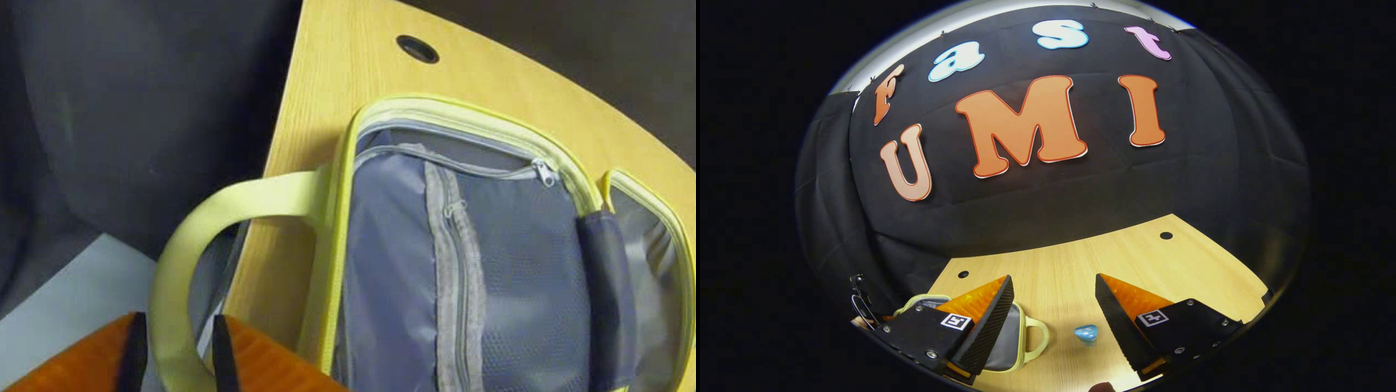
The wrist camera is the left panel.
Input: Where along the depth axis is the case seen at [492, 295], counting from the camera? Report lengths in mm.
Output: Roughly 252 millimeters
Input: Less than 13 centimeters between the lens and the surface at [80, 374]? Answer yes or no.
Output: Yes
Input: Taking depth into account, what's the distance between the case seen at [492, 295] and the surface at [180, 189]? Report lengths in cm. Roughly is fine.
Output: Roughly 54 centimeters
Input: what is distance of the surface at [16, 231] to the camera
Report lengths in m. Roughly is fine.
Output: Roughly 0.54 meters
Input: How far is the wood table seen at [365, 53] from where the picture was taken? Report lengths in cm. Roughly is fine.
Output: Roughly 41 centimeters
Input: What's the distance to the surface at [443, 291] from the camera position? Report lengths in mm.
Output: Roughly 245 millimeters
